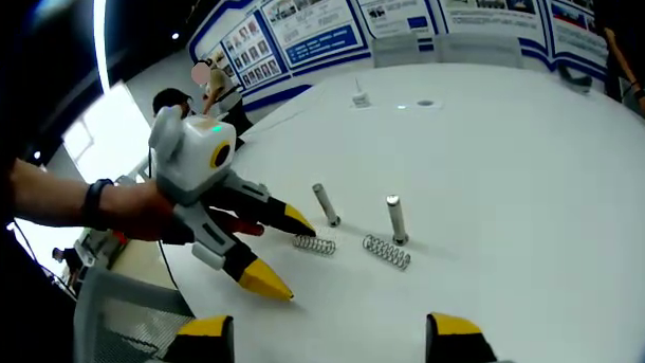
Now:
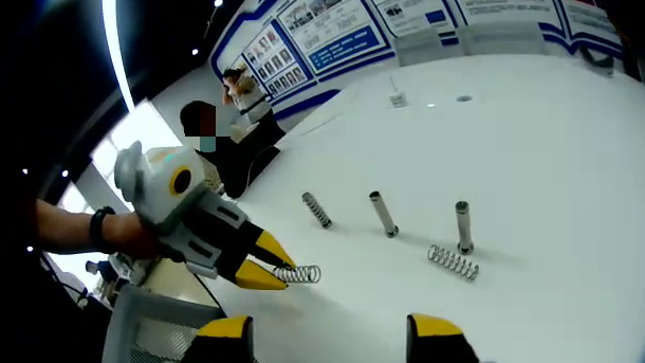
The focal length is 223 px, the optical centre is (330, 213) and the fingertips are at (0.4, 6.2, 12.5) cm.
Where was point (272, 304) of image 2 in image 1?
[238, 296]
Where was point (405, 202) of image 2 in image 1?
[349, 195]
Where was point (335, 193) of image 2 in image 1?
[287, 183]
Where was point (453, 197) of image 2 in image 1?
[389, 191]
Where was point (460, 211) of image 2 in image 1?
[391, 204]
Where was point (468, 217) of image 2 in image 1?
[400, 211]
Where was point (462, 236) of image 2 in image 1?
[396, 228]
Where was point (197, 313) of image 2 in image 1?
[158, 296]
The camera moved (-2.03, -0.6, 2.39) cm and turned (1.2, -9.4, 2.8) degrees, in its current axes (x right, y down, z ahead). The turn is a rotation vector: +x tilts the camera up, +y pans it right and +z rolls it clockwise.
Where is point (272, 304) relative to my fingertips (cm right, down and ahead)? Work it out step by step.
Same point in image 1: (238, 296)
Lens distortion: too large to triangulate
Estimated depth ≈ 25.7 cm
Right of the camera ≈ -7.3 cm
Down from the camera ≈ 11.4 cm
Offset = (right, down, depth) - fingertips = (-7.3, 11.4, 25.7) - (0.4, 6.2, 12.5) = (-7.7, 5.2, 13.2) cm
Is that point where the fingertips would close? no
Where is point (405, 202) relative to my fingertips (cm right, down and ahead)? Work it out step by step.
Same point in image 1: (349, 195)
Lens distortion: too large to triangulate
Estimated depth ≈ 26.9 cm
Right of the camera ≈ 9.4 cm
Down from the camera ≈ -1.3 cm
Offset = (right, down, depth) - fingertips = (9.4, -1.3, 26.9) - (0.4, 6.2, 12.5) = (9.0, -7.5, 14.4) cm
Is that point where the fingertips would close? no
